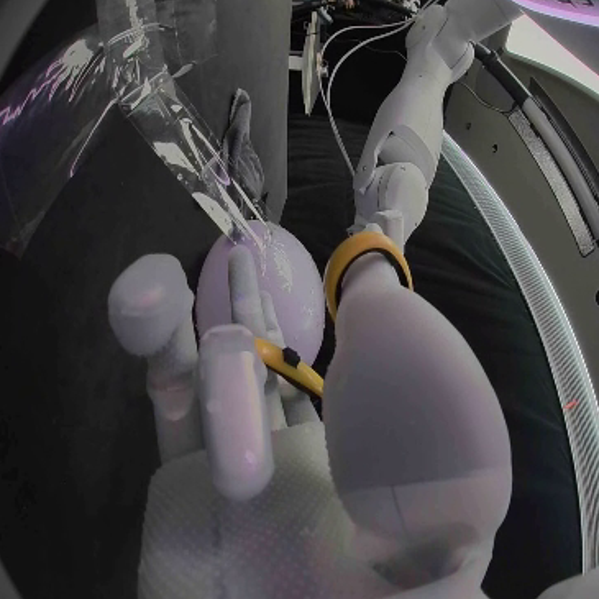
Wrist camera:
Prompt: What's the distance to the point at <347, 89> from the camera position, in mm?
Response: That's 2104 mm.

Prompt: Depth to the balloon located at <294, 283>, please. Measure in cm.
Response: 21.5 cm from the camera.

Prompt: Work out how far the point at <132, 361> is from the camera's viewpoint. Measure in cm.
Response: It's about 16.1 cm away.

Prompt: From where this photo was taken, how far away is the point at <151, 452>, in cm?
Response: 17.5 cm from the camera.

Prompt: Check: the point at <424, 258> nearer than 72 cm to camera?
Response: no

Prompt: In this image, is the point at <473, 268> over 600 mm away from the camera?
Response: yes

